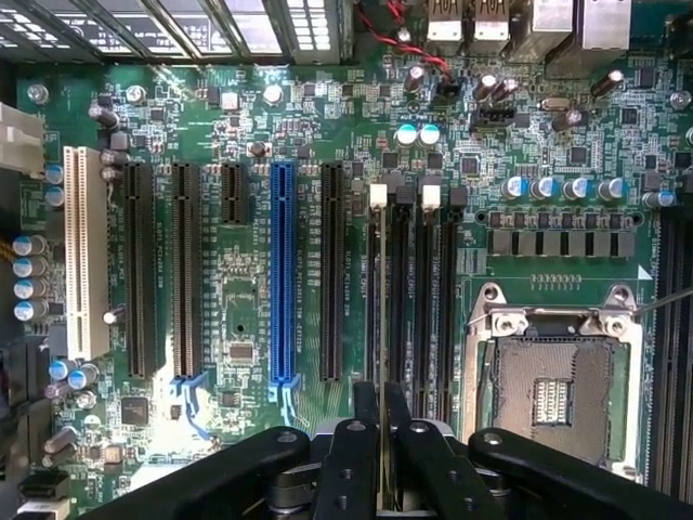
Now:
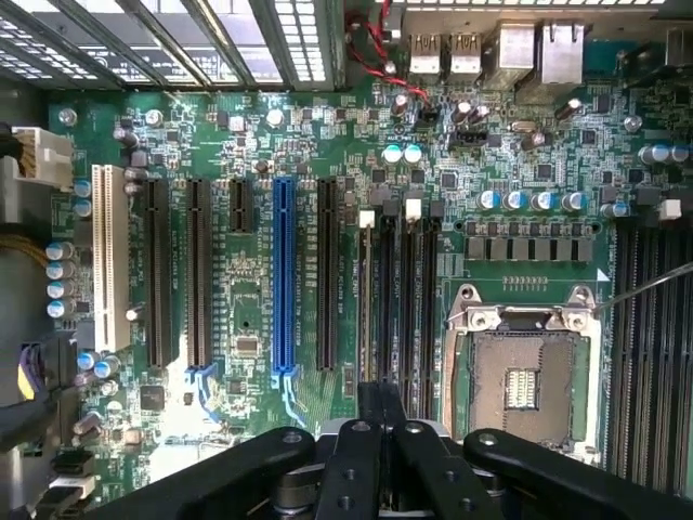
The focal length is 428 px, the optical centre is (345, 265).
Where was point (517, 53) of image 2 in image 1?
[553, 14]
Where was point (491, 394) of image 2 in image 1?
[517, 408]
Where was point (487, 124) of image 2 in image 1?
[514, 101]
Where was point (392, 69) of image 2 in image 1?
[406, 37]
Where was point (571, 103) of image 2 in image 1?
[612, 75]
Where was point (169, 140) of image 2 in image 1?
[153, 120]
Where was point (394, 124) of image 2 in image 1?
[408, 101]
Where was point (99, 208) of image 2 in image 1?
[71, 196]
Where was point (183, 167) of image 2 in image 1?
[169, 150]
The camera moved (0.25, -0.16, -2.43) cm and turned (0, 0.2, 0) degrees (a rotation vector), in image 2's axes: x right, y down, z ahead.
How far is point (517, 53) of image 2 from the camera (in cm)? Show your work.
Same point in image 1: (553, 14)
Lens distortion: small
Corrected for the turn = (553, 14) rotated by (0, -0.2, 0) degrees = (551, 14)
Parallax in y = 14 - 53 = -39 px
Pixels from centre = 14 - 265 = -251 px
Depth = (focal length · move down - pixels from centre · move ahead) / parallax = (428 · (-0.16) - (-251) · (-2.43)) / (-39) = (-68.48 - 609.93) / (-39) = -678.41 / (-39) = 17.4 cm
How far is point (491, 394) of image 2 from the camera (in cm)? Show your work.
Same point in image 1: (517, 408)
Lens distortion: small
Corrected for the turn = (517, 408) rotated by (0, -0.2, 0) degrees = (515, 408)
Parallax in x = 515 - 491 = 24 px
Pixels from centre = 515 - 345 = 170 px
Depth = (focal length · move right - pixels from centre · move ahead) / parallax = (428 · 0.25 - 170 · (-2.43)) / 24 = (107 - (-413.1)) / 24 = 520.1 / 24 = 21.7 cm
